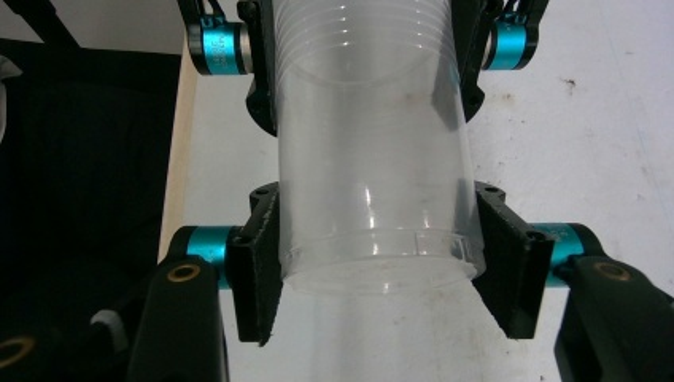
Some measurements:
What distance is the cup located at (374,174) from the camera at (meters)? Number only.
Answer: 0.073
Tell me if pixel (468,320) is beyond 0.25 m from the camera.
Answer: no
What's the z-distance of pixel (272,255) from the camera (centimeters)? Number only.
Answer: 8.3
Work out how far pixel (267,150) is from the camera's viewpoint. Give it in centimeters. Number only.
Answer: 21.6
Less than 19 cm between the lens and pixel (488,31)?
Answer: yes
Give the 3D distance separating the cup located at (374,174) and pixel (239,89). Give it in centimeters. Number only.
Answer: 18.4
